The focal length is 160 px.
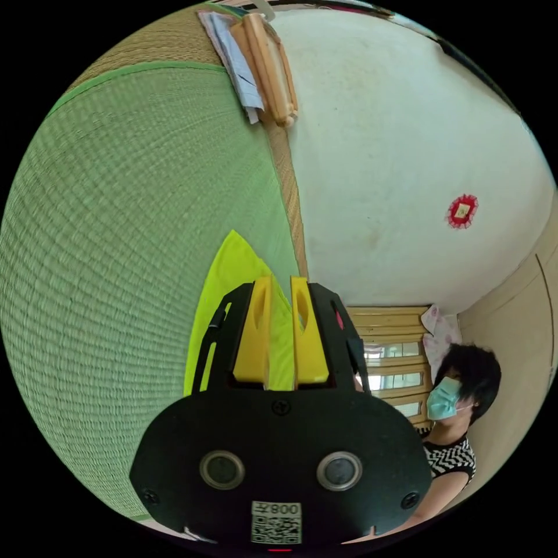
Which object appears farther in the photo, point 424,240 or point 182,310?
point 424,240

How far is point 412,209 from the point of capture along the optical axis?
3.105ft

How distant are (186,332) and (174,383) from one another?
0.268 feet

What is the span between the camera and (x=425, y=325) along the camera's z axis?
6.339 feet

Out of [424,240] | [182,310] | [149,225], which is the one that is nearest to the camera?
[149,225]

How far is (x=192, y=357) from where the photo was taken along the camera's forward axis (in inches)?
8.53

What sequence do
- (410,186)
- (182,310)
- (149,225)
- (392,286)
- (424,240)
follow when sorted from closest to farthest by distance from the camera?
(149,225) < (182,310) < (410,186) < (424,240) < (392,286)

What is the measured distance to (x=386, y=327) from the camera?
2.18 meters

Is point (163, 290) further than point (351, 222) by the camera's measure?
No

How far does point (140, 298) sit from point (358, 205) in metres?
1.32

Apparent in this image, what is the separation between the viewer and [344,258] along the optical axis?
162.8 cm

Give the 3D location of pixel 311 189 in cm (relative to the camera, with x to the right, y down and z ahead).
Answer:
(20.2, -66.2, 102.9)

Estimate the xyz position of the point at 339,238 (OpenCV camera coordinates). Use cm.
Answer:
(51.2, -40.8, 138.8)

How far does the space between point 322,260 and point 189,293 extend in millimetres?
1617

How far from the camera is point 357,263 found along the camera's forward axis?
5.366ft

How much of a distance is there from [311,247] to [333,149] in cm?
94.2

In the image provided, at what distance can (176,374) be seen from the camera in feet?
0.60

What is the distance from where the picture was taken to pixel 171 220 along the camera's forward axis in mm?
186

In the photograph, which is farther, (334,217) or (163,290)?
(334,217)

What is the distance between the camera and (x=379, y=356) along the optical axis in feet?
6.78

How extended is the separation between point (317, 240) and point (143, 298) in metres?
1.47

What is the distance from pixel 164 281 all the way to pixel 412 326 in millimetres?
2976

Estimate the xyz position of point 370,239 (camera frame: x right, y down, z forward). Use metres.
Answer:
(0.792, -0.398, 1.321)
